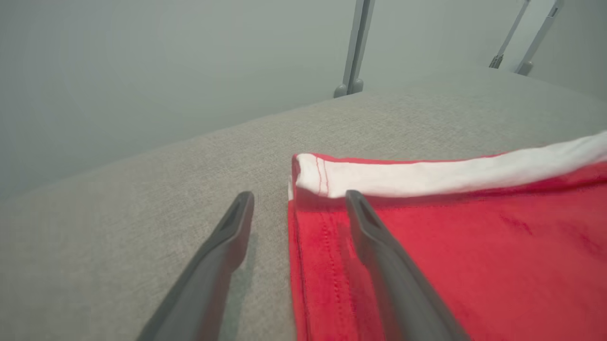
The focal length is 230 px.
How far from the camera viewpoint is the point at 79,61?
0.989 ft

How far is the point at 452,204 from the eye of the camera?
14.5cm

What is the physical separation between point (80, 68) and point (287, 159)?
339 mm

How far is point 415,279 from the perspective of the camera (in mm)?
60

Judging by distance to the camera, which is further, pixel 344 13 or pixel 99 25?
pixel 344 13

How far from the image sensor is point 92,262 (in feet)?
0.397

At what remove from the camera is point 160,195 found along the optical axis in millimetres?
160

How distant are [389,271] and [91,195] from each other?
0.198 meters

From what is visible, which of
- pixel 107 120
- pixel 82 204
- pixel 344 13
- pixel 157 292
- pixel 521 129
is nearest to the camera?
pixel 157 292

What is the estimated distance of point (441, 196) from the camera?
0.148 meters

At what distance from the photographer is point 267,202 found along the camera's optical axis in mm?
158

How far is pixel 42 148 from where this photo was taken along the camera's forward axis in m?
0.328

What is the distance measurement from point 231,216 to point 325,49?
533mm

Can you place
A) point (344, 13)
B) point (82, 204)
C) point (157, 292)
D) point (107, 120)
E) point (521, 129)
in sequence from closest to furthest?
point (157, 292) → point (82, 204) → point (521, 129) → point (107, 120) → point (344, 13)

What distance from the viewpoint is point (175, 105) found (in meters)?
0.416

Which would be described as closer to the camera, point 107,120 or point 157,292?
point 157,292

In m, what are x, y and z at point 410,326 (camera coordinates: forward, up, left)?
(0.052, -0.037, -0.025)

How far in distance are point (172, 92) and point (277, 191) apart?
1.126 ft

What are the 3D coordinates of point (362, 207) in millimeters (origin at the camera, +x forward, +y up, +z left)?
(88, -17, -23)

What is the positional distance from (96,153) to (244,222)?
0.430m

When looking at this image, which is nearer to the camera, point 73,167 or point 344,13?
point 73,167

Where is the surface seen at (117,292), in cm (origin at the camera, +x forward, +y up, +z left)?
(11.0, -6.3, 9.0)

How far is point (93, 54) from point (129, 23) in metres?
0.066
